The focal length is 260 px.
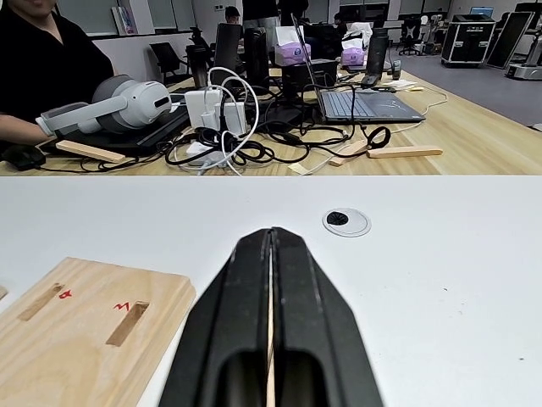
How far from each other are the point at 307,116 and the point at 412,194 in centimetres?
42.4

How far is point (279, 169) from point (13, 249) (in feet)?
1.284

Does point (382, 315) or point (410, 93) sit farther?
point (410, 93)

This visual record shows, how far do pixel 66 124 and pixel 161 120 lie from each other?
201 mm

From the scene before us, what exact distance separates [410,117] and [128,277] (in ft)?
2.209

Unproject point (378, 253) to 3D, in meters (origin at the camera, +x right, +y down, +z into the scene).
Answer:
(0.116, 0.037, 0.275)

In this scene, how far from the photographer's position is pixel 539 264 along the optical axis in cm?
25.0

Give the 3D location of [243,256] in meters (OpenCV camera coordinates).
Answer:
(-0.008, 0.011, 0.076)

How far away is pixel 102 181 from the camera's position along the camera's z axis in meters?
0.444

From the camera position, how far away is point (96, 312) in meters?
0.205

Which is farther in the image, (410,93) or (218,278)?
(410,93)

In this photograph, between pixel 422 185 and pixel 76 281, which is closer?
pixel 76 281

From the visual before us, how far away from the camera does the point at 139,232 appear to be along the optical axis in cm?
32.6

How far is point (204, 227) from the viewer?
32.6cm

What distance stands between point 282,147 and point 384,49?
0.845 m

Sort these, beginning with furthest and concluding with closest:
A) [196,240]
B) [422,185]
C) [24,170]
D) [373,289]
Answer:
[24,170] → [422,185] → [196,240] → [373,289]

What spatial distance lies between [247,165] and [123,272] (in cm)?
31.0

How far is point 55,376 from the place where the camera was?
168 mm

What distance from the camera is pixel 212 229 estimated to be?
32.4 centimetres

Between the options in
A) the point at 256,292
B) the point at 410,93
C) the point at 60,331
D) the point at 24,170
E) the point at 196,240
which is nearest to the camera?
the point at 256,292

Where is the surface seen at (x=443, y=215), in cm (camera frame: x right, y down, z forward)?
(21.3, -0.5, 31.8)

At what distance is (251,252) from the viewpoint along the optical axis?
7.8 cm

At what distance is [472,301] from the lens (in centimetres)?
22.3
